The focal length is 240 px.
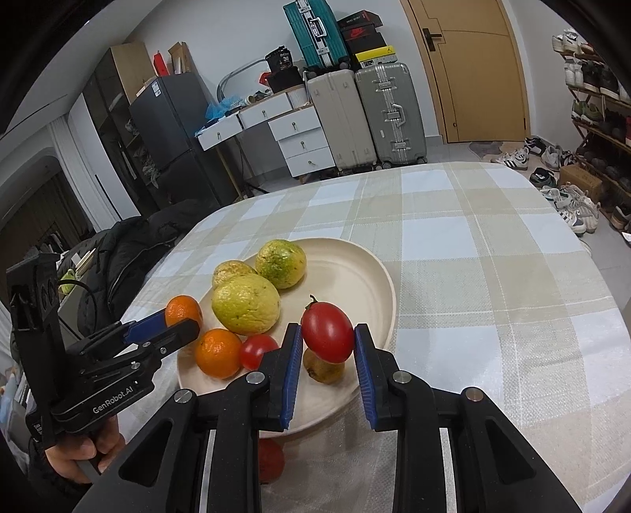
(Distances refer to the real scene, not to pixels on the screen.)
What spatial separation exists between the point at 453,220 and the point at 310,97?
5.126ft

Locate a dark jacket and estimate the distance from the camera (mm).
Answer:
(130,253), 598 mm

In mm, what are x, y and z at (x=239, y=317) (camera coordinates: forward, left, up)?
(176, 68, -35)

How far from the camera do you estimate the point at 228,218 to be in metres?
0.485

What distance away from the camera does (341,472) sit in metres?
0.109

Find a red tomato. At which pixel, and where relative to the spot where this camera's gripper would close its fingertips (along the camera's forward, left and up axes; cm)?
[327, 332], offset (-1.2, 0.1, 0.7)

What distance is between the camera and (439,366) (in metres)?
0.142

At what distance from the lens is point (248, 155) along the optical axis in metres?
1.986

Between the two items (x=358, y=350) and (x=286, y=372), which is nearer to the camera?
(x=286, y=372)

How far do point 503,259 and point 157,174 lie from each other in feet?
8.963

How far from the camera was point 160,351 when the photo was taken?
14.9 centimetres

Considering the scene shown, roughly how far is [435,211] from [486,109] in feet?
7.120

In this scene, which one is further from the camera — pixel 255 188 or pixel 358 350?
pixel 255 188

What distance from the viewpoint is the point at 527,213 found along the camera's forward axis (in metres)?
0.212

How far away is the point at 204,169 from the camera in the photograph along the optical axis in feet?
5.736

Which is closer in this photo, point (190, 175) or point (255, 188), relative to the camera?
point (190, 175)

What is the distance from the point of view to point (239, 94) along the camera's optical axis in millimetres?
1600

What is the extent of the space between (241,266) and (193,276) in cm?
17.2

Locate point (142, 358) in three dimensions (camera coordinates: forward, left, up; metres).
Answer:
(0.132, 0.136, -0.063)
